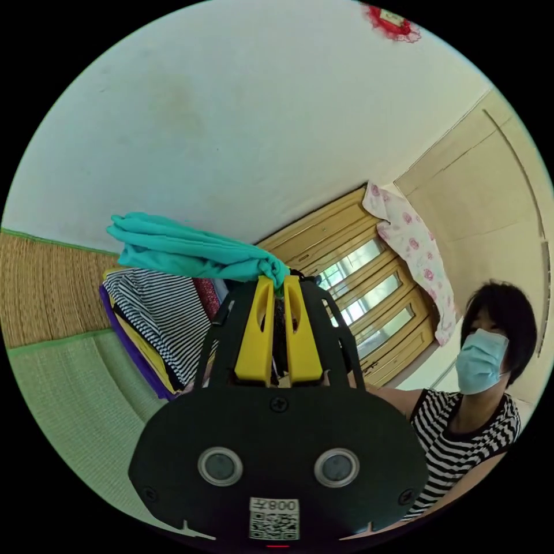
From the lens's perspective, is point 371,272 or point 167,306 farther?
point 371,272

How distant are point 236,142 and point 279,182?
1.291ft

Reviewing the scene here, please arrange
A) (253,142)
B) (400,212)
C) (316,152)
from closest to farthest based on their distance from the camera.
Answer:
(253,142) → (316,152) → (400,212)

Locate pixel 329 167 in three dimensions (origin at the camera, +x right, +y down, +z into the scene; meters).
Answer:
(0.318, -0.717, 0.849)

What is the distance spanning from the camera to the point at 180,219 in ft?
2.077

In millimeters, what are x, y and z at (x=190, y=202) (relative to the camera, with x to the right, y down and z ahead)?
(-375, -335, 582)

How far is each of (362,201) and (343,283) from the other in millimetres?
828

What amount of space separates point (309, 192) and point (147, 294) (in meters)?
1.135

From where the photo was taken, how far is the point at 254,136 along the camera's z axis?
44.0cm

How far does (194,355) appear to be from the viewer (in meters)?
0.498

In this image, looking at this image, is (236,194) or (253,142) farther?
(236,194)

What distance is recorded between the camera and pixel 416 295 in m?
1.325

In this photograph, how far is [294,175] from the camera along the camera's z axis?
2.581 ft

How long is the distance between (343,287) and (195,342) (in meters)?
1.206

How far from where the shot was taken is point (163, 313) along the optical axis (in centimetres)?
47.2

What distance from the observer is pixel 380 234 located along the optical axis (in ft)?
4.267

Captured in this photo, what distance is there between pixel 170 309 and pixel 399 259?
5.868 ft

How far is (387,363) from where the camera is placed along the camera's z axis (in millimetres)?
1305

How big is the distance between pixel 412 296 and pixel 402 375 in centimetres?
88.7

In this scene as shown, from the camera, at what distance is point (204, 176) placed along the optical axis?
1.645ft

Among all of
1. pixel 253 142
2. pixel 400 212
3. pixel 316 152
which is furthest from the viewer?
pixel 400 212

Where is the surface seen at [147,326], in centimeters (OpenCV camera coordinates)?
(-39.6, 13.7, 38.1)
